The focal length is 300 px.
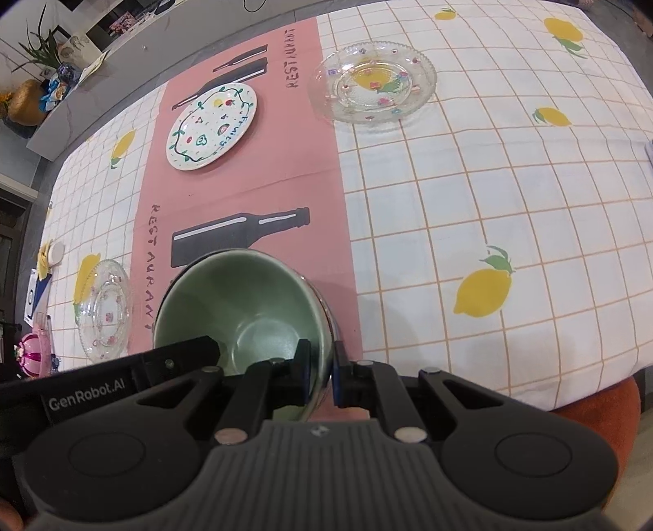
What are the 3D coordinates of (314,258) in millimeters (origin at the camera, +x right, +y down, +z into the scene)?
(-6, -15, 269)

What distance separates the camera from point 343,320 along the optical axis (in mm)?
250

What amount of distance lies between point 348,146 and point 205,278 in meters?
0.21

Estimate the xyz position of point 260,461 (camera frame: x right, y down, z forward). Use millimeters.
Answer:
(-11, 34, 48)

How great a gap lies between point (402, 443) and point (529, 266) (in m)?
0.23

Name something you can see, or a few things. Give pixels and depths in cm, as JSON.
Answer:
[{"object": "green bowl", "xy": [241, 311], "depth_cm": 16.0}]

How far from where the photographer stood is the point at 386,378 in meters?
0.09

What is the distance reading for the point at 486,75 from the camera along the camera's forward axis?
0.26 metres

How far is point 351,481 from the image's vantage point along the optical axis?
44 mm

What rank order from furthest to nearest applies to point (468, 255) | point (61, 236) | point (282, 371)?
point (61, 236)
point (468, 255)
point (282, 371)

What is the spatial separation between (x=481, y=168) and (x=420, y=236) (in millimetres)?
91

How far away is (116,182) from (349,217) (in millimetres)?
396

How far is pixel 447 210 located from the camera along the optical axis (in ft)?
0.80

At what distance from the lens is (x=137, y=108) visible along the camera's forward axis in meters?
0.44

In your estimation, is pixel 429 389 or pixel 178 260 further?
pixel 178 260

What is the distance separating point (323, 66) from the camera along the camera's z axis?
1.039ft

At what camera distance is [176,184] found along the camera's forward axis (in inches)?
13.63

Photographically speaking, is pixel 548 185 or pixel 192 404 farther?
pixel 548 185
